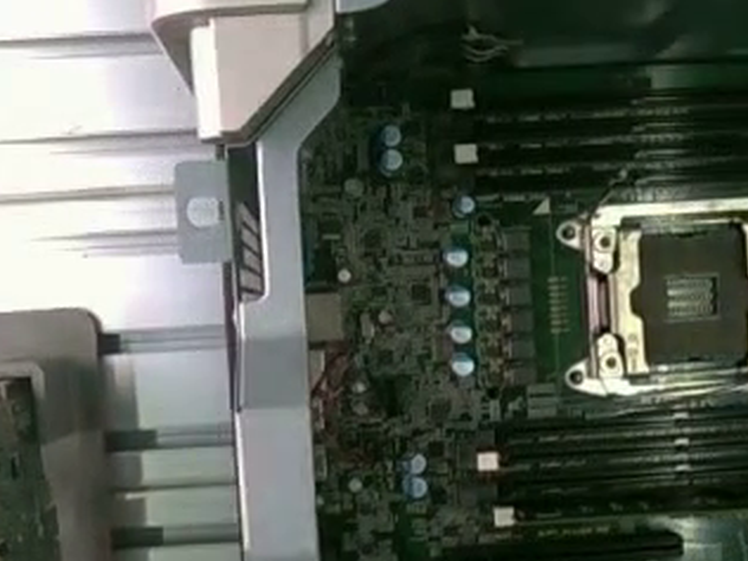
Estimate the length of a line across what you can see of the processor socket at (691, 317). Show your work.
Real size ≈ 7.3 cm
Opposite edges: (685, 202), (695, 391)
Apparent size = sqrt((695 - 685)^2 + (391 - 202)^2) = 189 px
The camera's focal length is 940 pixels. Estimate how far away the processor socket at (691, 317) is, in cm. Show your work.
Depth = focal length * real size / apparent size = 940 * 7.3 / 189 = 36.3 cm
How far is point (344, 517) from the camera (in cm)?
36.0
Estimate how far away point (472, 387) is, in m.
0.36
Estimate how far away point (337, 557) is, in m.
0.36
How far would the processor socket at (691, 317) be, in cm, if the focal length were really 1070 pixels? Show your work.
Depth = focal length * real size / apparent size = 1070 * 7.3 / 189 = 41.3 cm
